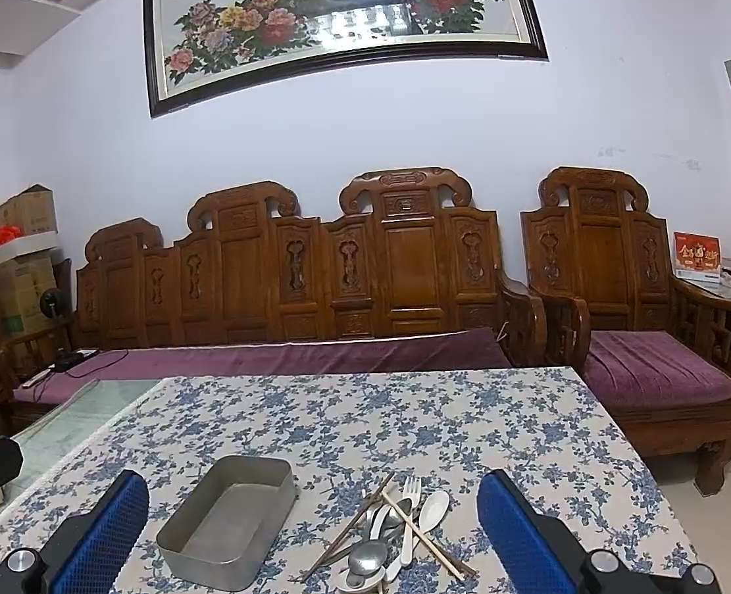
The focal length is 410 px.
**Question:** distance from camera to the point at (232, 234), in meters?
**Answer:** Estimated at 1.701 meters.

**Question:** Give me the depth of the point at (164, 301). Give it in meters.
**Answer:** I'd say 1.751 meters.

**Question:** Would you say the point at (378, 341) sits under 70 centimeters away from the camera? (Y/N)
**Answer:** N

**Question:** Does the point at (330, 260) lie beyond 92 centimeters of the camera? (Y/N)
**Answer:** Y

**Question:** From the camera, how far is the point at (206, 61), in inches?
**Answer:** 62.4 inches, roughly.

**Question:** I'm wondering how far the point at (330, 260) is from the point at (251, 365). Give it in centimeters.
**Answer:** My estimate is 53.4 centimeters.

